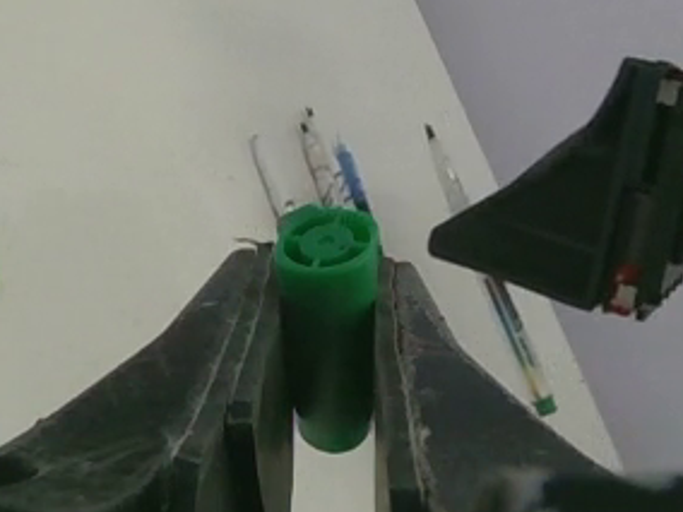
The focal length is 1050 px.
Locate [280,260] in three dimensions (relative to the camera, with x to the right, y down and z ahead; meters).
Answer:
(-0.007, 0.000, 0.126)

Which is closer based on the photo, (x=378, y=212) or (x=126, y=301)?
(x=126, y=301)

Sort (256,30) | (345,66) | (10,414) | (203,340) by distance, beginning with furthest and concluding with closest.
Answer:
1. (345,66)
2. (256,30)
3. (10,414)
4. (203,340)

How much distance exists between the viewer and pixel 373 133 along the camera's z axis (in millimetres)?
656

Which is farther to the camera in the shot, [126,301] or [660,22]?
[660,22]

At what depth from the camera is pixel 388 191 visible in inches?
25.03

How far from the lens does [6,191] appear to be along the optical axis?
354 mm

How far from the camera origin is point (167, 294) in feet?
1.344

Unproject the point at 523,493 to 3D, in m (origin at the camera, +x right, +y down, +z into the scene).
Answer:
(0.006, 0.007, 0.034)

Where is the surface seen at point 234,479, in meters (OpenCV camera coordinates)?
(-0.009, 0.019, 0.091)

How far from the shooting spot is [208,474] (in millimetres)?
78

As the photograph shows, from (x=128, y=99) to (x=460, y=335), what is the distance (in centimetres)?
28.2

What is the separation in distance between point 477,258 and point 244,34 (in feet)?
0.659

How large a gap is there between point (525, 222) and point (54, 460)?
360 mm

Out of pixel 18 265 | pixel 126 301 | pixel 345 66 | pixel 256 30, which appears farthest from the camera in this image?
pixel 345 66

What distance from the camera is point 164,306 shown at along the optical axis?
1.325ft

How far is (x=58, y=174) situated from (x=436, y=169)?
1.261 feet

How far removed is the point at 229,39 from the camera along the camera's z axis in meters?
0.540

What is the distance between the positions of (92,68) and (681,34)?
0.535 m

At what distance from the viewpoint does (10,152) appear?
14.39 inches

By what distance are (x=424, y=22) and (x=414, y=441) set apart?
842 millimetres

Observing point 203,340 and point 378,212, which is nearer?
point 203,340

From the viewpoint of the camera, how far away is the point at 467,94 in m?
0.876
